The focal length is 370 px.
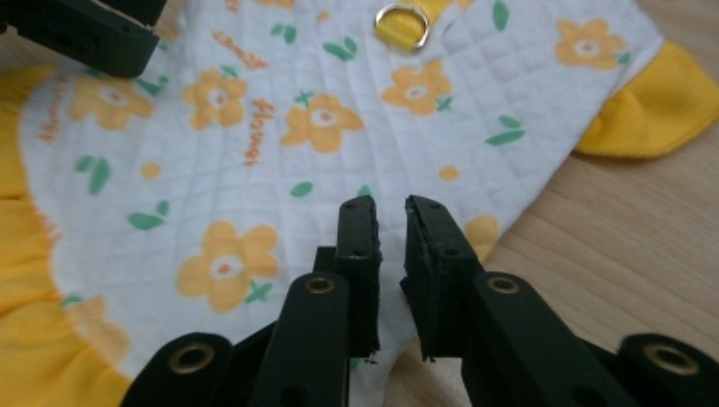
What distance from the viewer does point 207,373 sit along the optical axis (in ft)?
0.17

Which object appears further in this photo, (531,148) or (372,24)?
(372,24)

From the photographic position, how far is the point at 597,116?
140mm

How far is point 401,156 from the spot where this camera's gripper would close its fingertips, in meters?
0.03

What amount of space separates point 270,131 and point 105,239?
0.07 meters

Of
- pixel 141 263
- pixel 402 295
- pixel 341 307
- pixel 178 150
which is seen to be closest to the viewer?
pixel 341 307

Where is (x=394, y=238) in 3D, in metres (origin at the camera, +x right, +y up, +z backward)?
(0.009, -0.009, -0.097)

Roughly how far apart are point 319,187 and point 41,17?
116 mm

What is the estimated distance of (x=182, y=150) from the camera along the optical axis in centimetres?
13.9

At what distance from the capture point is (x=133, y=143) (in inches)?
5.56

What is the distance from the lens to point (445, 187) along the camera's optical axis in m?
0.12

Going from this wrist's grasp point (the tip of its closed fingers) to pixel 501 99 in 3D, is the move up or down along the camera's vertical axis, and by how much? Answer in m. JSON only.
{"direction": "up", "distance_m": 0.047}

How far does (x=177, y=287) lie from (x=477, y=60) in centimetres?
13.8

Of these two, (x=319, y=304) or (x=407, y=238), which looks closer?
(x=319, y=304)

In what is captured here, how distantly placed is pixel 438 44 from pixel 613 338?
4.96 inches

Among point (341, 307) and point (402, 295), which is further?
point (402, 295)

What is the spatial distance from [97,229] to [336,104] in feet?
0.31

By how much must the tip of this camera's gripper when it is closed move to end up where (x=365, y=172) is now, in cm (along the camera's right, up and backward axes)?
(-0.7, 1.7, -1.4)

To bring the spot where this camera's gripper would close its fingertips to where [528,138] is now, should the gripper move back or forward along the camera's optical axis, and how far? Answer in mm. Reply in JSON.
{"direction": "forward", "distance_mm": 20}

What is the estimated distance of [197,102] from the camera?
5.85 inches

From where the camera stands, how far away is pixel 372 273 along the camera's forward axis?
0.238ft

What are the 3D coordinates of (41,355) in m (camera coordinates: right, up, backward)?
(-0.087, -0.042, -0.100)

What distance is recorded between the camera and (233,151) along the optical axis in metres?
0.13

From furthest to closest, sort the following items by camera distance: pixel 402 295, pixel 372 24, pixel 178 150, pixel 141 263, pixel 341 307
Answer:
pixel 372 24 → pixel 178 150 → pixel 141 263 → pixel 402 295 → pixel 341 307

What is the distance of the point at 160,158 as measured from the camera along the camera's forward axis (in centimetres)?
13.7

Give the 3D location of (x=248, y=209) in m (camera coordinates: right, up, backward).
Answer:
(-0.036, -0.002, -0.119)

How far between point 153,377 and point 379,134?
0.10 meters
